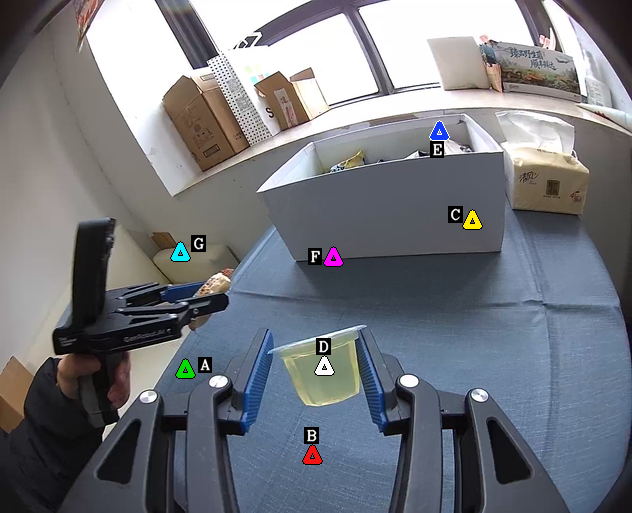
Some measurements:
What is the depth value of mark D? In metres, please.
Approximately 0.096 meters
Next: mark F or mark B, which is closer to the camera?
Mark B
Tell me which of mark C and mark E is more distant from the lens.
Mark E
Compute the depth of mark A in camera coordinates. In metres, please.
Approximately 0.285 meters
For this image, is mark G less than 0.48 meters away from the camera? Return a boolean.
False
